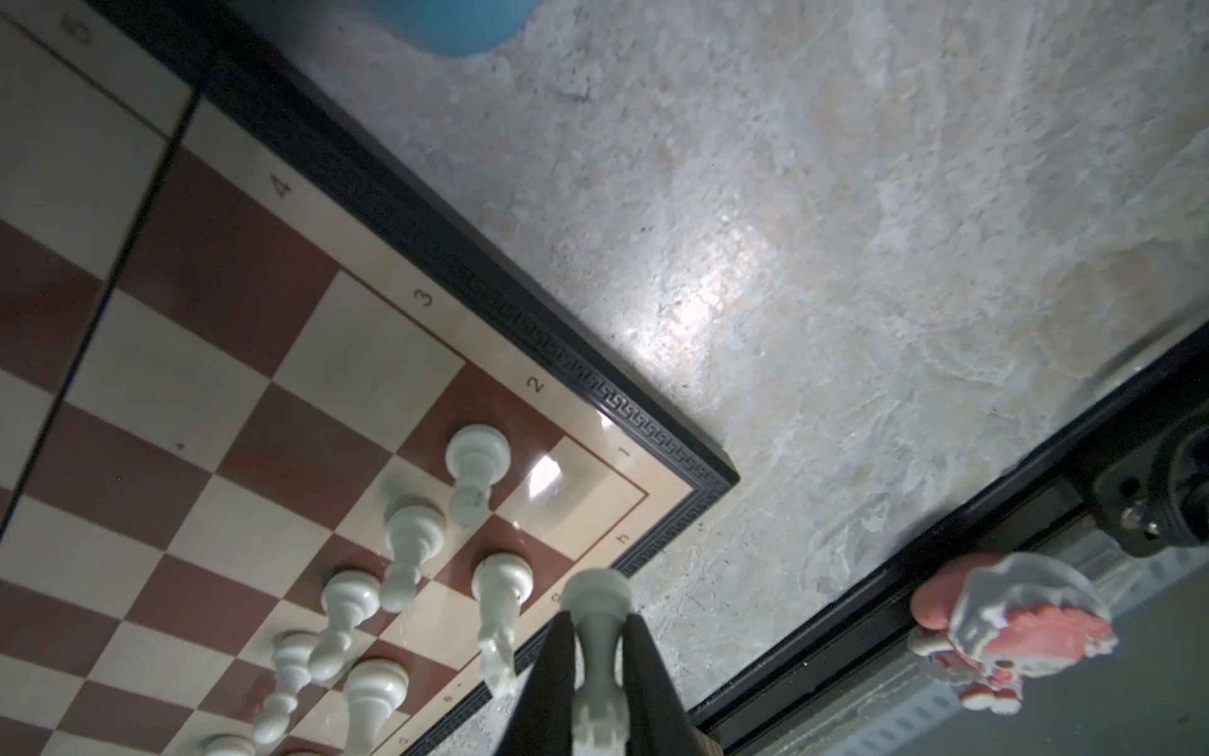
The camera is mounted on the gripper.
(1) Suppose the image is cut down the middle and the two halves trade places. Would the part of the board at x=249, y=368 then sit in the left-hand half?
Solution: no
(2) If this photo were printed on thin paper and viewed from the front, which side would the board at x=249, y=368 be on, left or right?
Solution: left
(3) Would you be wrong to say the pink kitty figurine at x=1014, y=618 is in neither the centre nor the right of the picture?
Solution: yes
